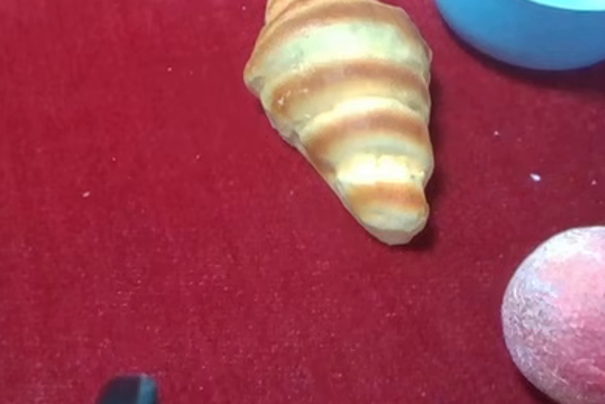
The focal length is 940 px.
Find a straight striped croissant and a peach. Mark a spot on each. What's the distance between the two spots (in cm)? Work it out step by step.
Straight striped croissant: pixel (345, 91), depth ≈ 38.4 cm
Peach: pixel (599, 320), depth ≈ 30.8 cm
Gap across the image ≈ 10.5 cm
Depth gap = 38.4 − 30.8 = 7.6 cm
Distance = √(gap across the image² + depth gap²) = √(10.5² + 7.6²) = 13.0 cm
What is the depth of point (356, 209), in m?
0.383
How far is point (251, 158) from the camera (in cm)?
41.4
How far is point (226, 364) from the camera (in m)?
0.355
